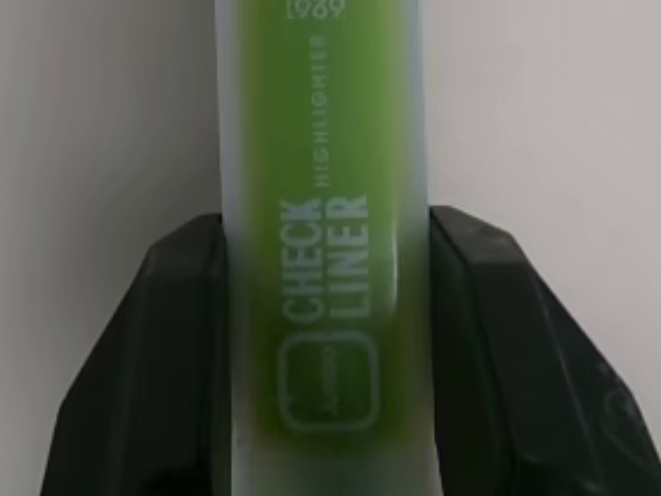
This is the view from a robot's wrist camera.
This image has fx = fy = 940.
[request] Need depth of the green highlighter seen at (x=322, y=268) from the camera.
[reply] The depth is 110 mm.
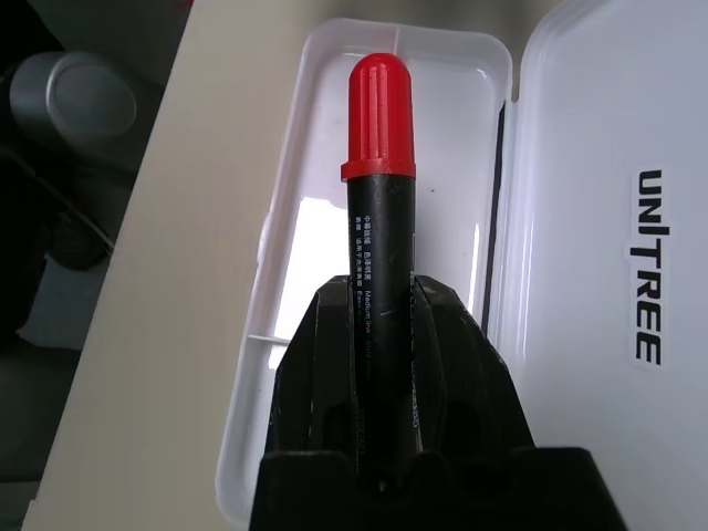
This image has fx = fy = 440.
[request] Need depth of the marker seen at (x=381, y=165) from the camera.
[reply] The depth is 105 mm.
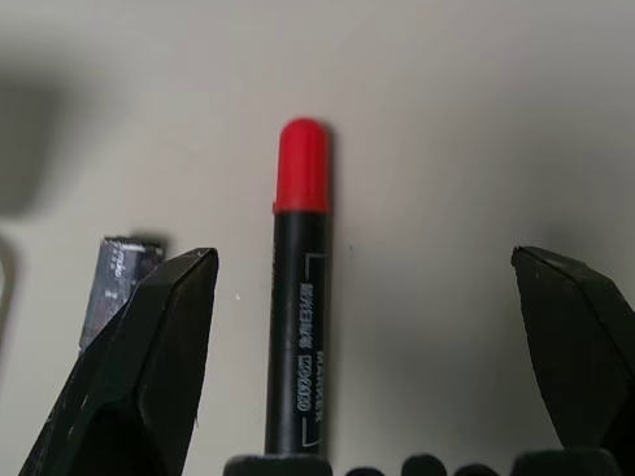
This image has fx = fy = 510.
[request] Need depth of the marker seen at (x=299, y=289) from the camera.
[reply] The depth is 161 mm.
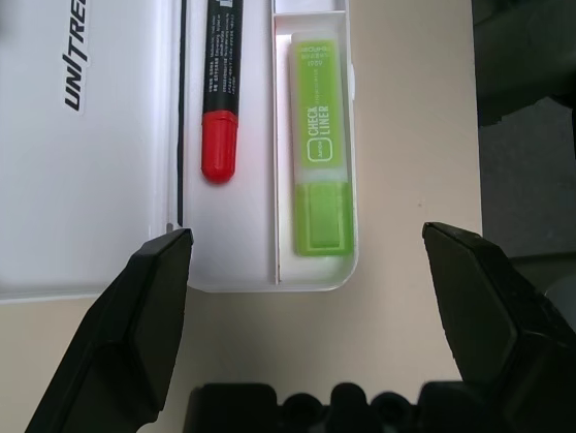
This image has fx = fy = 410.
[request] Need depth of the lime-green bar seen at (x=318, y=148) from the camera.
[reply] The depth is 189 mm.
